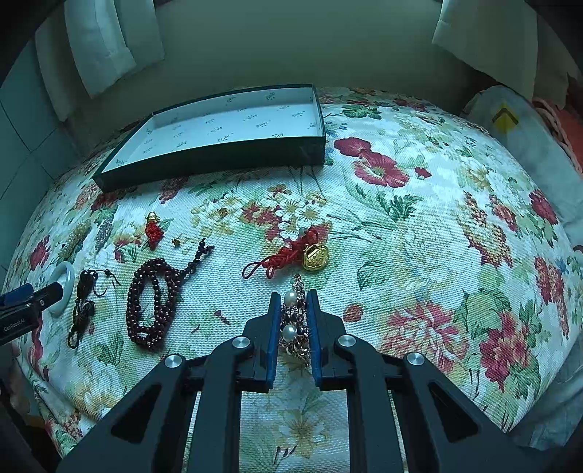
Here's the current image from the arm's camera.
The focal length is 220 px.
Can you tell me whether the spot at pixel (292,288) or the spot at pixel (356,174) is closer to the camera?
The spot at pixel (292,288).
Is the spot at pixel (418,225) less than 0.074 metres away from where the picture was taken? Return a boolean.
False
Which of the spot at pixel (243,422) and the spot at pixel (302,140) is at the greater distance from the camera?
The spot at pixel (302,140).
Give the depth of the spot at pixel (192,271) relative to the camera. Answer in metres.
Around 0.161 metres.
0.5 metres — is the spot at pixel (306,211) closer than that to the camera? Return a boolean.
True
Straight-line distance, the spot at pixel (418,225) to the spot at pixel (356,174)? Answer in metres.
Around 0.082 metres.
